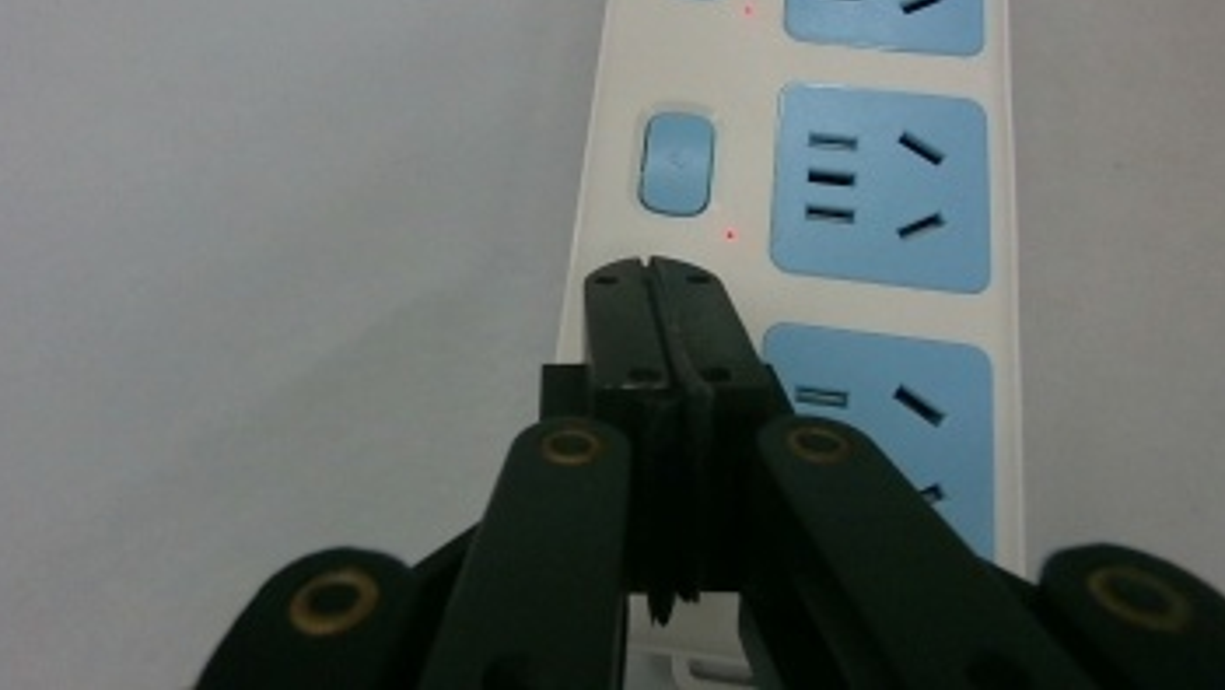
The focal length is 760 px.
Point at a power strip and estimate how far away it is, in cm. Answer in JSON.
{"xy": [799, 155], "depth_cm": 12.6}
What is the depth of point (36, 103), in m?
0.169
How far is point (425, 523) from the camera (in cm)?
14.0
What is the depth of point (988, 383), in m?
0.114
